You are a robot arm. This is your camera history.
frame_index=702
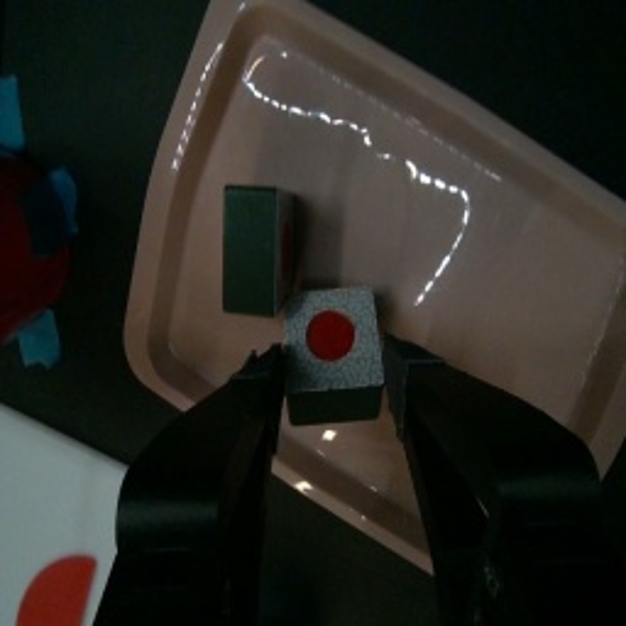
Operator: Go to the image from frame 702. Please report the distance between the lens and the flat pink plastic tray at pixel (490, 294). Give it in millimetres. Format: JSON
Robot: {"answer_mm": 175}
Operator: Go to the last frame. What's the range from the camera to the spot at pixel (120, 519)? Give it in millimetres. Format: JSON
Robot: {"answer_mm": 70}
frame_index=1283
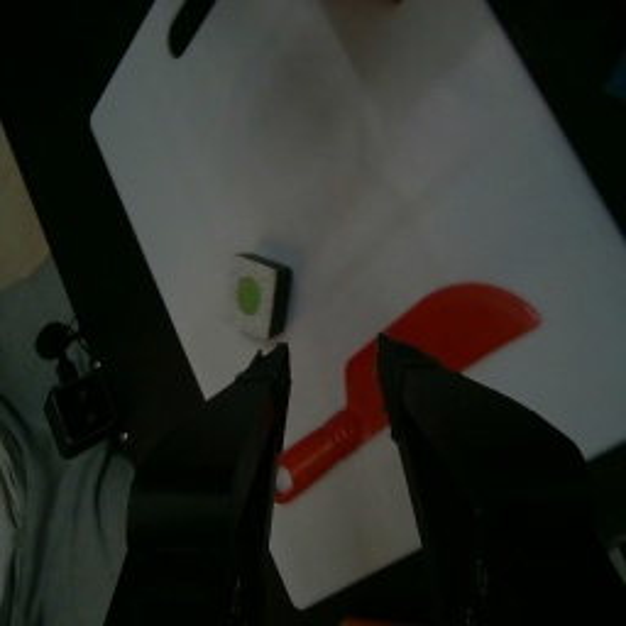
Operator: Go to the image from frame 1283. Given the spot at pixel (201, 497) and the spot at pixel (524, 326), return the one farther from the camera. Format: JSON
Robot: {"answer": "spot at pixel (524, 326)"}
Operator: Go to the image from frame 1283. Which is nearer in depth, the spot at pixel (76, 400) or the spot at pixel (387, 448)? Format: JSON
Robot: {"answer": "spot at pixel (387, 448)"}
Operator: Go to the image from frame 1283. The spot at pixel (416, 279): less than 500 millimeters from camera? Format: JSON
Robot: {"answer": true}
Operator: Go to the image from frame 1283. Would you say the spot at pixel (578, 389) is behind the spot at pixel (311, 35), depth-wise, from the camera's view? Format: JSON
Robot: {"answer": false}
